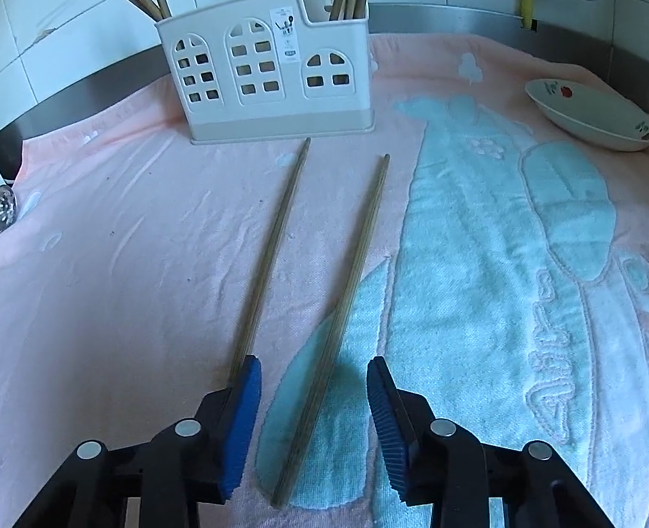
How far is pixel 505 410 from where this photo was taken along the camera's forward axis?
4.43 inches

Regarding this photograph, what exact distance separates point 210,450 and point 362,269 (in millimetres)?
123

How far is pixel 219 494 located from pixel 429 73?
1.517ft

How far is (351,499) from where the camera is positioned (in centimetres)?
9.8

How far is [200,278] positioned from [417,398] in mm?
138

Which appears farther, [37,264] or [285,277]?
[37,264]

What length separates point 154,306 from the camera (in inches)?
6.77

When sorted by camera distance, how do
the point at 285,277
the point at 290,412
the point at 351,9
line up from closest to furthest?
the point at 290,412 < the point at 285,277 < the point at 351,9

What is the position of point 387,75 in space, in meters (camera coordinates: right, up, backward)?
(0.083, 0.243, -0.382)

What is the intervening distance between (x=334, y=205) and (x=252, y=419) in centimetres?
14.9

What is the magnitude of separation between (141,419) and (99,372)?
0.142 ft

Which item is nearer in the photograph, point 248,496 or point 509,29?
point 248,496

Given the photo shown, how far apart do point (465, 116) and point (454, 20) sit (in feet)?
0.541

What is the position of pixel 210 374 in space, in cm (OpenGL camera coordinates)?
(-5.1, -4.9, -14.0)

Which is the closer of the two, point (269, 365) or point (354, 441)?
point (354, 441)

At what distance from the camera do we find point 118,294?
182mm

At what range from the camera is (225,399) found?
0.089 m

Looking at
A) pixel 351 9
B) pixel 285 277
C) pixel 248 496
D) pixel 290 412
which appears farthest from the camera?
pixel 351 9

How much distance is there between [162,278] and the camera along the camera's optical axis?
18.7cm

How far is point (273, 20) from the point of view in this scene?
22.1 cm

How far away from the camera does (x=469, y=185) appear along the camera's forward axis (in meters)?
0.219

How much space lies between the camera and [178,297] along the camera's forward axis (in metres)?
0.174

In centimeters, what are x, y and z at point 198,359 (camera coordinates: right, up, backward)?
(-5.9, -4.4, -14.5)
